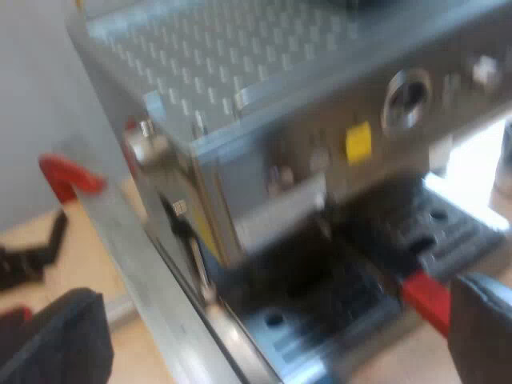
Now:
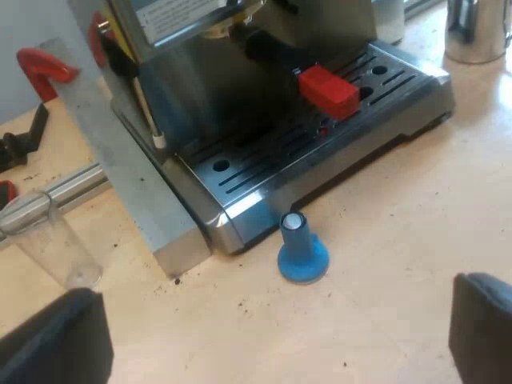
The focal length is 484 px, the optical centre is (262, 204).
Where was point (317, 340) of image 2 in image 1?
out of view
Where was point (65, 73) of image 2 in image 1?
[91, 184]
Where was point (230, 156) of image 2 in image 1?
[283, 308]
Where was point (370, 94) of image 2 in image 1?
[433, 244]
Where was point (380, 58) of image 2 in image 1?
[437, 200]
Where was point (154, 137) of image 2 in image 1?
[203, 287]
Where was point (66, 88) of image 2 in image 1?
[92, 200]
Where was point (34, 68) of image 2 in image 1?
[56, 175]
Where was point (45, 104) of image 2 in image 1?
[64, 208]
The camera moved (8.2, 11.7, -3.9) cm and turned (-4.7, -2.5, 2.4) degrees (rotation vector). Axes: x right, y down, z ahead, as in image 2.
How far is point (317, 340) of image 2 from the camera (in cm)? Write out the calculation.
In image 1: out of view, so can't triangulate
Estimated depth ≈ 42.7 cm
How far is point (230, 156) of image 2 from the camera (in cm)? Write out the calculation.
In image 1: (283, 308)
Lens distortion: small
Corrected for the turn = (283, 308) rotated by (4.7, 2.5, -2.4) degrees = (307, 266)
Shift in y = 266 - 156 = 110 px
Pixels from centre = 266 - 204 = 62 px
Depth = (focal length × move down - pixels from centre × move ahead) / shift = (484 × 11.7 - 62 × (-3.9)) / 110 = (5662.8 - (-241.8)) / 110 = 5904.6 / 110 = 53.7 cm
